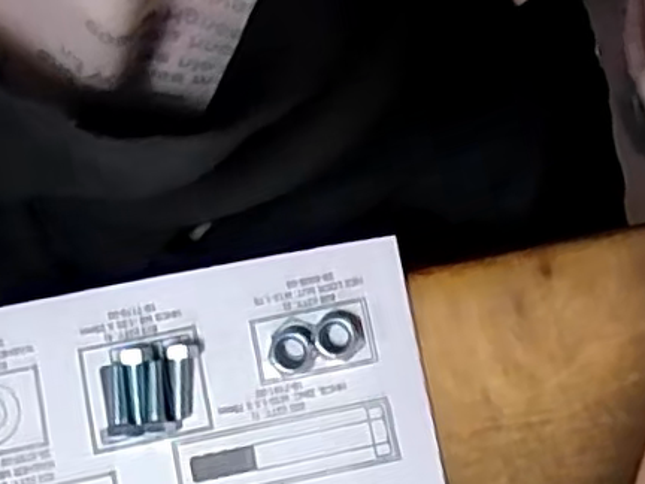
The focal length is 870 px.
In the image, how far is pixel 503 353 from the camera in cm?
36.4

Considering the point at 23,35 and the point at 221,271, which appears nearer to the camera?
the point at 23,35

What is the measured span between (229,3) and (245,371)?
0.172 m

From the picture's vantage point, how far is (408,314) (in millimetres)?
364

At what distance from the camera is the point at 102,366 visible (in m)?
0.361

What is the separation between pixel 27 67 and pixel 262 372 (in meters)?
0.163

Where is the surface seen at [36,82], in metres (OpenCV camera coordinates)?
(-0.083, -0.046, 0.255)

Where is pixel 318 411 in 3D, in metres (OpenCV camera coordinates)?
(-0.002, 0.070, 0.358)

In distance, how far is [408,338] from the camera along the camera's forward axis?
363 millimetres

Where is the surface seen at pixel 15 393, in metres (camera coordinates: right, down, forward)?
(-0.126, 0.062, 0.360)

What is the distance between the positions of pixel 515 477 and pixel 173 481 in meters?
0.139

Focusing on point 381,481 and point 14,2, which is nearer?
point 14,2

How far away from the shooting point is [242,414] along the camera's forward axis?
0.358 meters

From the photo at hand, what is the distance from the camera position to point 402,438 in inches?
14.01

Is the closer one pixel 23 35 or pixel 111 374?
pixel 23 35

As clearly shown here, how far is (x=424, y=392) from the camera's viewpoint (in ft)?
1.178

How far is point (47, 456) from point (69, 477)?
13mm

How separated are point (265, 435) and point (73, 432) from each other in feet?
0.255

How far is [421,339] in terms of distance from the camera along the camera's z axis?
364mm

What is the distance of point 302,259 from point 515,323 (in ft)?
0.310

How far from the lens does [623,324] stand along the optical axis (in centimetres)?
36.7
